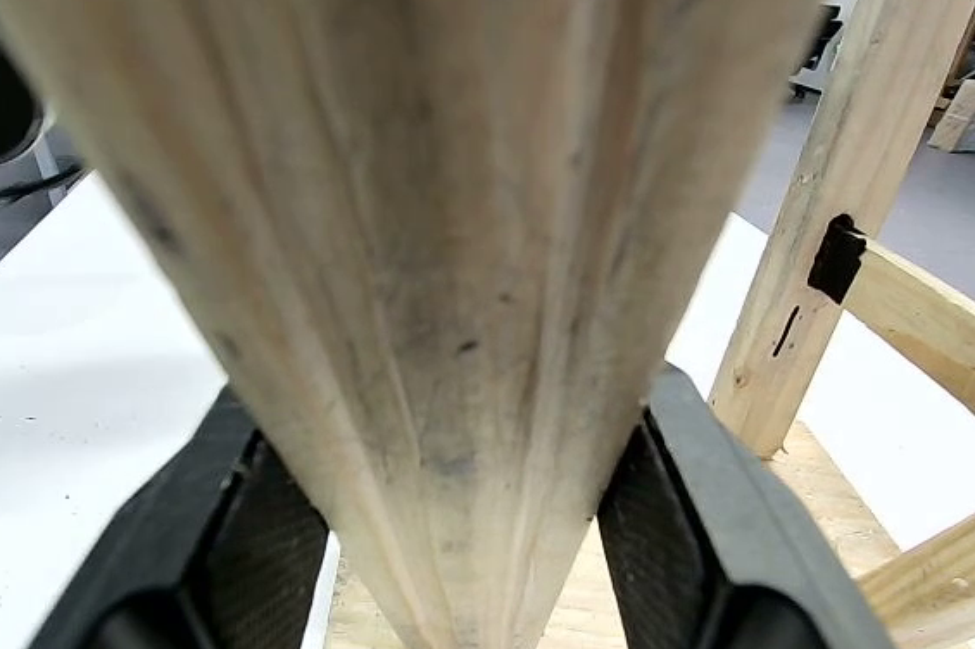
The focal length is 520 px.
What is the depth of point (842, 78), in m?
0.178
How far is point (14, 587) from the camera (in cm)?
20.5
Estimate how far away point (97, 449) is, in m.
0.262
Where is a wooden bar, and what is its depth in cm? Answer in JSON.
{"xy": [903, 31], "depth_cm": 15.9}
